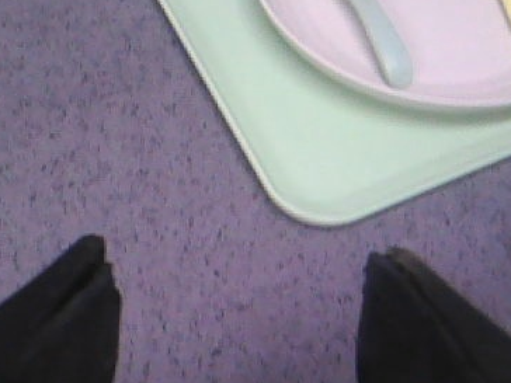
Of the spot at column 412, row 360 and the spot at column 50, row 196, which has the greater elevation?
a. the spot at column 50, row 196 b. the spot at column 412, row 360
b
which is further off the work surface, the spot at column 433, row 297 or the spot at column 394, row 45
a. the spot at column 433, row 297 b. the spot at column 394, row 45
a
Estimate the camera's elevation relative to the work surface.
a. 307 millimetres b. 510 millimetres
a
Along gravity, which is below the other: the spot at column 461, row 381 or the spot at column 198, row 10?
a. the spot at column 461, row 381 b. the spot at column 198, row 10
b
